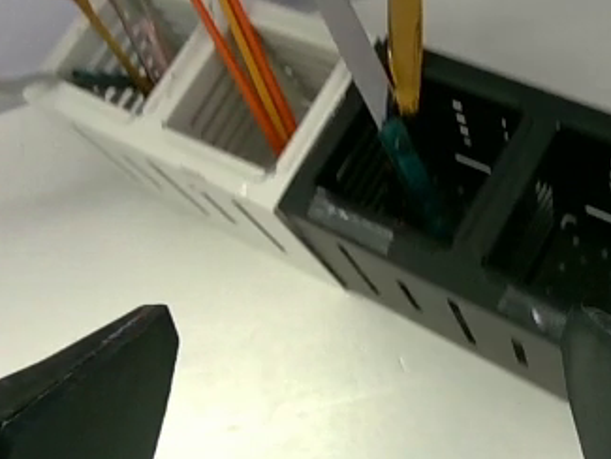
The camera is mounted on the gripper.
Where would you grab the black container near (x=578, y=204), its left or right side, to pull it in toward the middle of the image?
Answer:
left
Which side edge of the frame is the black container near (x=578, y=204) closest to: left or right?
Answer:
right
